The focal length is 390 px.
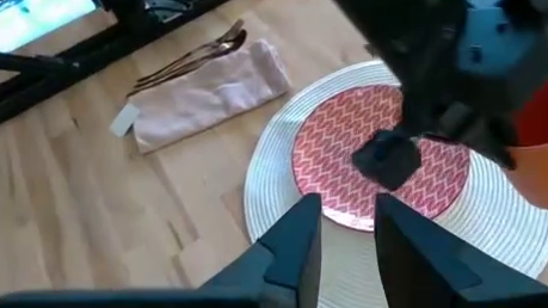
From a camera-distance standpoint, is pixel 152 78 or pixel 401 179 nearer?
pixel 401 179

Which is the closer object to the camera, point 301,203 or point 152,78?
point 301,203

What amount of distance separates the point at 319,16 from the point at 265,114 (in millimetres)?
219

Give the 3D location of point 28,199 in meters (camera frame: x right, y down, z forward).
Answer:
(-0.338, 0.063, 0.575)

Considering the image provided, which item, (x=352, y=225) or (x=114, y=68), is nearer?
(x=352, y=225)

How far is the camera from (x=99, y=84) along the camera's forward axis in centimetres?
67.9

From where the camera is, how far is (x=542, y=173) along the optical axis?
28.4cm

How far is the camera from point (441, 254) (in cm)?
6.8

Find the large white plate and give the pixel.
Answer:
(508, 254)

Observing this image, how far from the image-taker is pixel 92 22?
77.6 cm

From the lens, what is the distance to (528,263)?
1.217 ft

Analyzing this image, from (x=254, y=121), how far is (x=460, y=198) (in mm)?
291

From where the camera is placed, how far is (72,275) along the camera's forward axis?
49.3 centimetres

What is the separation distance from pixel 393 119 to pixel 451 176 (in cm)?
10.8

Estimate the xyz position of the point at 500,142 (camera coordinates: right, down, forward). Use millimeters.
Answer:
(172, -8, 276)

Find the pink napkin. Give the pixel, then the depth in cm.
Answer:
(207, 93), 60.5 cm

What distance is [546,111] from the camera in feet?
1.00

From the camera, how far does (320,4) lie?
0.67 metres

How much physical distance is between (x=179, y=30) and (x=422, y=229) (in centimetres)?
70.6
